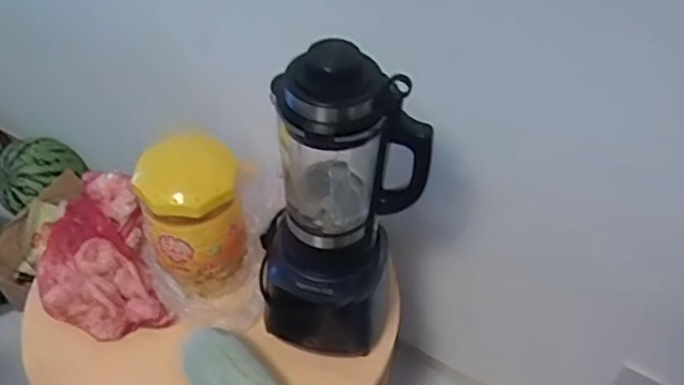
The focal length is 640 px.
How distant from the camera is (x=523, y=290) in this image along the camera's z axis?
1.270 meters

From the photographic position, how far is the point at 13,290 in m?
1.309

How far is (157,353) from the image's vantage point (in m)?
0.991

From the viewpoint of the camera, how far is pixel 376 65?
27.67 inches

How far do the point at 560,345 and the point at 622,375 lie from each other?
0.591 ft

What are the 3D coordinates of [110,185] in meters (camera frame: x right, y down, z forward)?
(-0.392, -0.011, 1.089)

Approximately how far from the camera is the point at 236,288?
1.054m

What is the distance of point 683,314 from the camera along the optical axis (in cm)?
100.8

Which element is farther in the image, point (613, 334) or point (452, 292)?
point (452, 292)

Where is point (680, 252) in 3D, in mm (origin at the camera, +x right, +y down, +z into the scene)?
(487, 87, 926)

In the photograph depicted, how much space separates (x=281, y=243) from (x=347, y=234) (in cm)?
9.0

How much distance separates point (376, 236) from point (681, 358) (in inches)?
23.00

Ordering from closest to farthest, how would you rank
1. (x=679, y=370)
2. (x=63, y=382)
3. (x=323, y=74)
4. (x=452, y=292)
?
(x=323, y=74)
(x=63, y=382)
(x=679, y=370)
(x=452, y=292)

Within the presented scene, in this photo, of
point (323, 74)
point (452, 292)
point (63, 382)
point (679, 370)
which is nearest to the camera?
point (323, 74)

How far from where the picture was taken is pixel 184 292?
3.349 ft

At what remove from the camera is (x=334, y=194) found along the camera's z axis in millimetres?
810

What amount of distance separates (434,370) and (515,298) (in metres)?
0.300

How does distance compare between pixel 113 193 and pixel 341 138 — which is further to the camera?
pixel 113 193

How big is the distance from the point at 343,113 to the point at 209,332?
40.6 cm

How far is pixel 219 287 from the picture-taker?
3.406 ft

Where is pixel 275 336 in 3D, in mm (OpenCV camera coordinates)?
(-102, 223, 994)

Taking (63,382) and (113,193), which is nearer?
(63,382)

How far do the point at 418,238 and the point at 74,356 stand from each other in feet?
2.100
